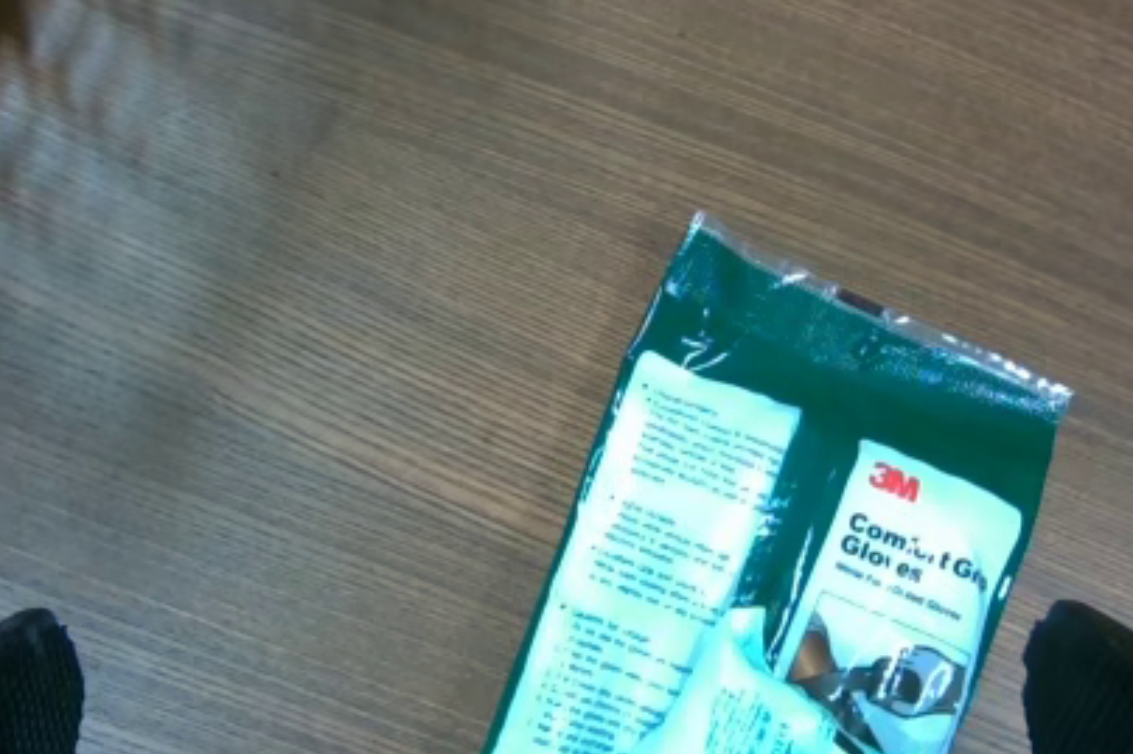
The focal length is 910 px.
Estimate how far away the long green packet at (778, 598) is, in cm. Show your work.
Actual size ≈ 12.9 cm
Endpoints: (568, 522), (979, 671)
Size in pixels = √((979 - 568)² + (671 - 522)²) = 437 px
Depth = focal length × actual size / size in pixels = 910 × 12.9 / 437 = 26.9 cm
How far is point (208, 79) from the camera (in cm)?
28.8
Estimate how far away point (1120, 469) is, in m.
0.293
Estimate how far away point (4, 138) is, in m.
0.279
